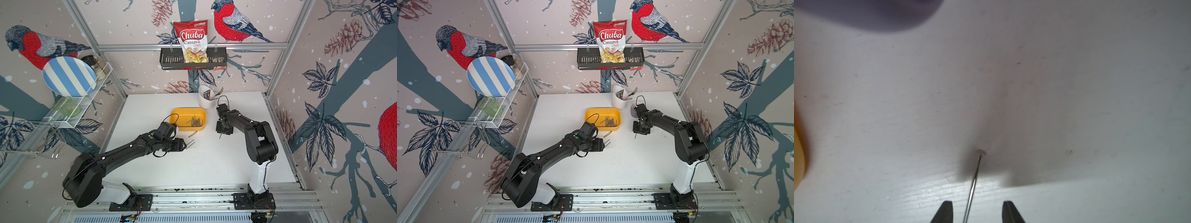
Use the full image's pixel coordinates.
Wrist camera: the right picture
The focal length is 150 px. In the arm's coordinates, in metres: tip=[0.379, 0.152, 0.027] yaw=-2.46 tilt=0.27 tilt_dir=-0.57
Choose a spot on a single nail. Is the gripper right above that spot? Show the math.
Single nail: pixel (972, 188)
Going straight down, the gripper lands at: (979, 190)
Gap right in the image ~ -0.005 m
Gap up in the image ~ 0.002 m
Image right, in the arm's axes = (cos(yaw), sin(yaw)) = (cos(-2.46), sin(-2.46)) = (-0.777, -0.630)
Image up, in the arm's axes = (-sin(yaw), cos(yaw)) = (0.630, -0.777)
Move = gap right * image right + gap up * image up = -0.005 * (-0.777, -0.630) + 0.002 * (0.630, -0.777) = (0.005, 0.002) m
New position = tip + move = (0.379, 0.152) + (0.005, 0.002) = (0.384, 0.154) m
Length of the move = sqrt(0.005**2 + 0.002**2) = 0.005 m
Lined up (within 0.02 m)? 0.005 < 0.02, so yes
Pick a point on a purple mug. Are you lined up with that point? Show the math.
Purple mug: pixel (866, 9)
Going straight down, the gripper lands at: (979, 190)
Gap right in the image ~ -0.068 m
Gap up in the image ~ 0.112 m
Image right, in the arm's axes = (cos(yaw), sin(yaw)) = (cos(-2.46), sin(-2.46)) = (-0.777, -0.630)
Image up, in the arm's axes = (-sin(yaw), cos(yaw)) = (0.630, -0.777)
Move = gap right * image right + gap up * image up = -0.068 * (-0.777, -0.630) + 0.112 * (0.630, -0.777) = (0.123, -0.044) m
New position = tip + move = (0.379, 0.152) + (0.123, -0.044) = (0.502, 0.108) m
Length of the move = sqrt(0.123**2 + (-0.044)**2) = 0.131 m
Lined up (within 0.02 m)? 0.131 >= 0.02, so no
